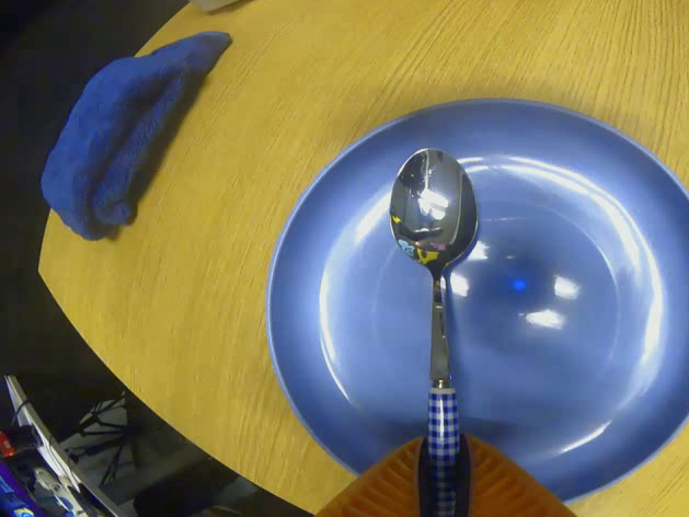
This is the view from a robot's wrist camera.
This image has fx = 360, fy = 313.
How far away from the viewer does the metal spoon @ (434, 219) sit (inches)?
5.8 inches
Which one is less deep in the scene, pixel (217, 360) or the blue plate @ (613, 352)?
the blue plate @ (613, 352)
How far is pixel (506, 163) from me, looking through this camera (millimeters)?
149 millimeters
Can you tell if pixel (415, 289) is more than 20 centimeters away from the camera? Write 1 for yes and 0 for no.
0
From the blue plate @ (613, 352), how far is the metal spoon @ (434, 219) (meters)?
0.108 meters
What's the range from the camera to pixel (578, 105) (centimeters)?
14.7 centimeters
